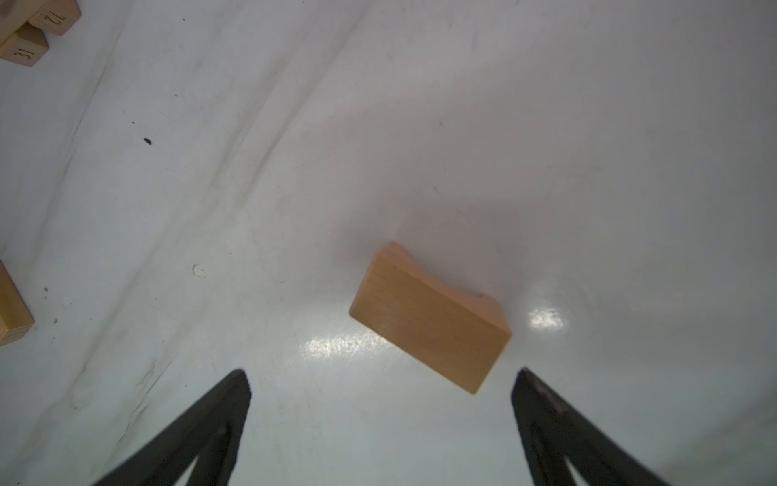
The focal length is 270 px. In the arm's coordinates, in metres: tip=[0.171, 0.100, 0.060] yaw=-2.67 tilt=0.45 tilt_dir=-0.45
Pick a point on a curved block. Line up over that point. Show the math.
Curved block: pixel (428, 318)
Spot straight below the gripper: (402, 322)
Gap right in the image ≈ 0.016 m
Gap up in the image ≈ 0.016 m
Image right, in the arm's axes = (cos(yaw), sin(yaw)) = (cos(-2.67), sin(-2.67)) = (-0.891, -0.454)
Image up, in the arm's axes = (-sin(yaw), cos(yaw)) = (0.454, -0.891)
Move = gap right × image right + gap up × image up = 0.016 × (-0.891, -0.454) + 0.016 × (0.454, -0.891) = (-0.007, -0.022) m
Goal = tip + move = (0.171, 0.100) + (-0.007, -0.022) = (0.164, 0.078) m
Distance to move = √((-0.007)² + (-0.022)²) = 0.023 m
Lined up to begin with (within 0.02 m)? 0.023 ≥ 0.02, so no
